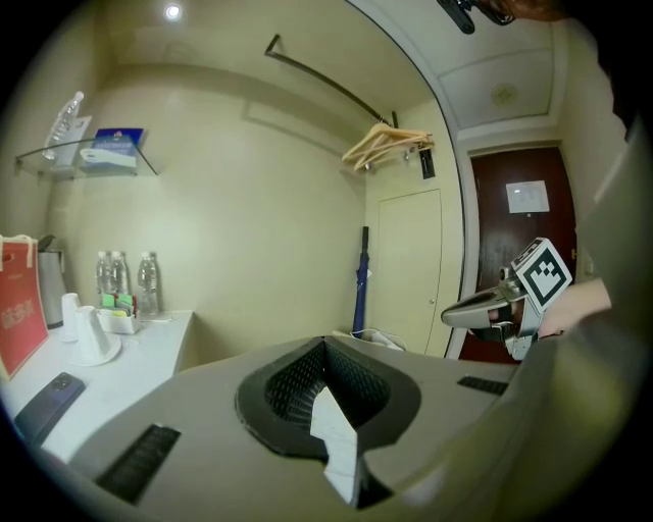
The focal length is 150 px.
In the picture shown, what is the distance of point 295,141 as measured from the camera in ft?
2.159

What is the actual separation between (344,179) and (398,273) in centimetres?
63.1

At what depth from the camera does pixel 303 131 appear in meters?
0.676

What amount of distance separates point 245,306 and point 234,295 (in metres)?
0.066

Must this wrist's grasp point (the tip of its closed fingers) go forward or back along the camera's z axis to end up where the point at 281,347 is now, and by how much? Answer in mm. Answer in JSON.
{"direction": "back", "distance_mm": 19}

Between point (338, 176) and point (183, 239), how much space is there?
813 mm

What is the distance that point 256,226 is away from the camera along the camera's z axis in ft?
1.939

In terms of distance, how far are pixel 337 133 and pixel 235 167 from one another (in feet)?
2.225

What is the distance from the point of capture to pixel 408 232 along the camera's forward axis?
76.3 centimetres

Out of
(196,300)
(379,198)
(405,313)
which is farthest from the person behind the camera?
(379,198)

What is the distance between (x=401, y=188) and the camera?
783 millimetres

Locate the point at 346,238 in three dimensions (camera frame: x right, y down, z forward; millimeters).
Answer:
(129, -127, 888)

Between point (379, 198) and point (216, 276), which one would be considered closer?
point (216, 276)

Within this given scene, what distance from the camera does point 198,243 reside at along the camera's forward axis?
0.465m

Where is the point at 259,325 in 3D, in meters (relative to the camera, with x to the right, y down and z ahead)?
(-0.281, 0.289, 0.614)

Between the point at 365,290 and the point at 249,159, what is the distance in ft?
2.991

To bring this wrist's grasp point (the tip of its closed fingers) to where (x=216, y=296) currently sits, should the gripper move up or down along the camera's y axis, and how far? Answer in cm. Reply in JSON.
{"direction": "down", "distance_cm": 8.6}

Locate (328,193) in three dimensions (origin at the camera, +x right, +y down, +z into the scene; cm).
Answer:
(2.0, -36.0, 79.4)

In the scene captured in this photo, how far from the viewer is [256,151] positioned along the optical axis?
55.8cm

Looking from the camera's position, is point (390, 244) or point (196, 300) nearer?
point (196, 300)

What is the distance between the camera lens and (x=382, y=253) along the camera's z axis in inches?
35.14

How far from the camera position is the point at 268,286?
2.083 feet

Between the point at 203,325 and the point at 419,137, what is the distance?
1.170 m

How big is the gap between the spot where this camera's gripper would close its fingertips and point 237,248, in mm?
570

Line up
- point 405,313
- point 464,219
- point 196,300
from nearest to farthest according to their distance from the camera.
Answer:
point 196,300 → point 464,219 → point 405,313

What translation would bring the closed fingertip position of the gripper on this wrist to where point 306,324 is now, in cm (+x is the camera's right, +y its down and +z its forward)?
(-9.9, 28.2, 64.5)

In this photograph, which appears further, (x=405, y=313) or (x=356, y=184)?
(x=356, y=184)
